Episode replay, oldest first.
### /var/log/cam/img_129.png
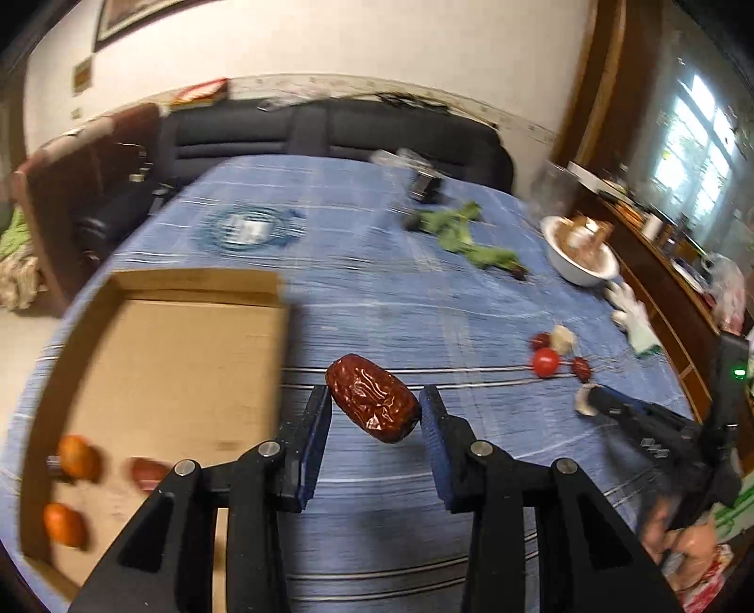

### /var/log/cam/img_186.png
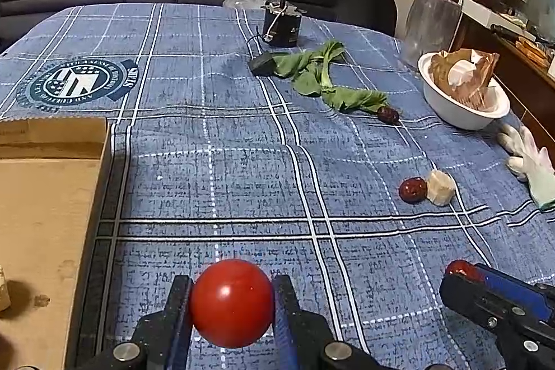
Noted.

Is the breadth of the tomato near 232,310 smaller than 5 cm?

Yes.

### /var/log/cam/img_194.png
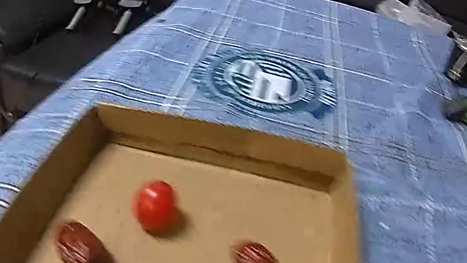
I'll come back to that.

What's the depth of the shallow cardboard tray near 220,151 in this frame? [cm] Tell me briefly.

Depth: 29.7 cm.

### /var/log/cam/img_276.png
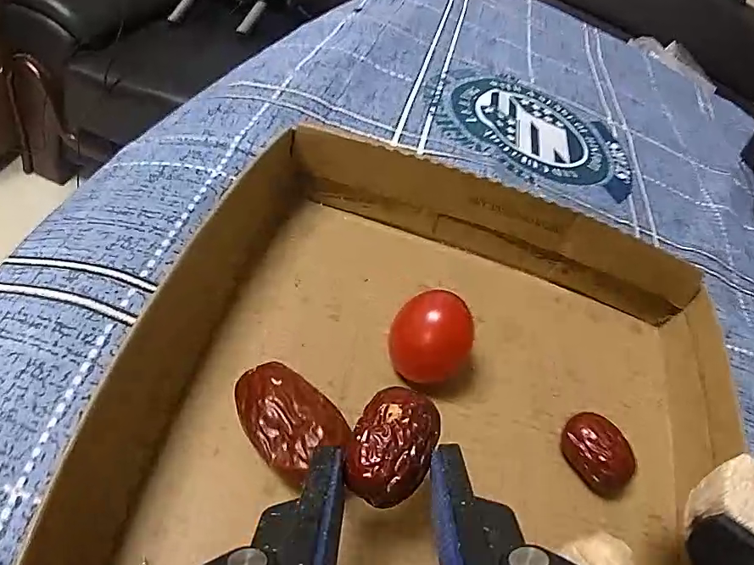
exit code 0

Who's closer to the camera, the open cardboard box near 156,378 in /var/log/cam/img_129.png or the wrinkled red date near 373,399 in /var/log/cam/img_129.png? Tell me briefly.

The wrinkled red date is in front.

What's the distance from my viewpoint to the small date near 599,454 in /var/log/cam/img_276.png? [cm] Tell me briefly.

Close to 16.7 cm.

